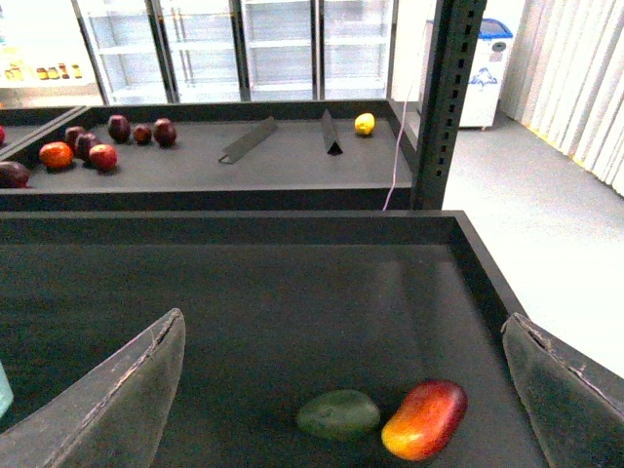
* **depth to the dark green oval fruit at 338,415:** 453 mm
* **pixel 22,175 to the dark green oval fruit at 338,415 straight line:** 1086 mm
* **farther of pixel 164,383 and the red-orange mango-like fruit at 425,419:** the red-orange mango-like fruit at 425,419
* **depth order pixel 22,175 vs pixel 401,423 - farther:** pixel 22,175
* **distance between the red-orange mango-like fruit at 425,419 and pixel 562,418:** 408 mm
